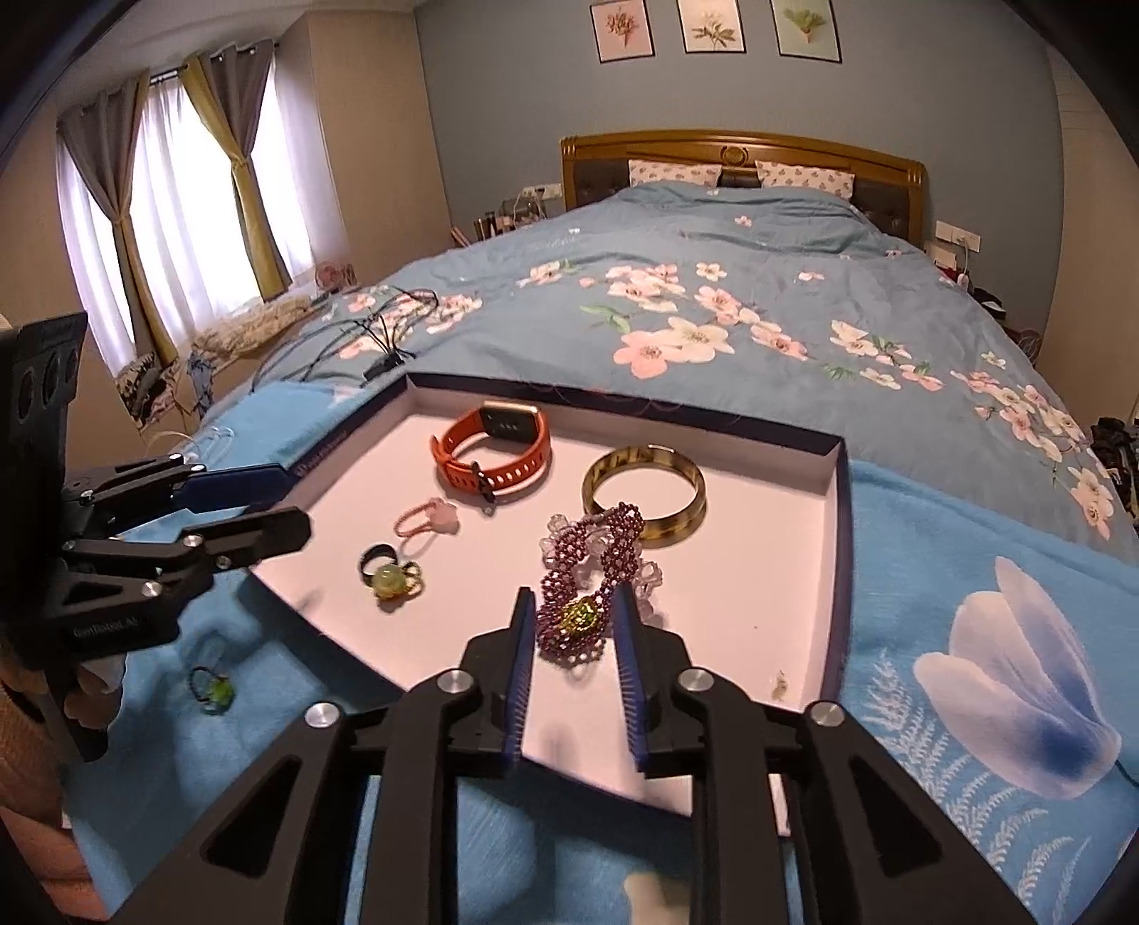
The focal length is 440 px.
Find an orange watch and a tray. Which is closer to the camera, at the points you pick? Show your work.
Orange watch: at (512, 422), depth ~ 25.6 cm
Tray: at (757, 589), depth ~ 17.1 cm
Compare the depths: 17.1 < 25.6
Closer: tray
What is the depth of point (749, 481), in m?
0.22
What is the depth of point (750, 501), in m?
0.21
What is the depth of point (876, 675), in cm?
13.1
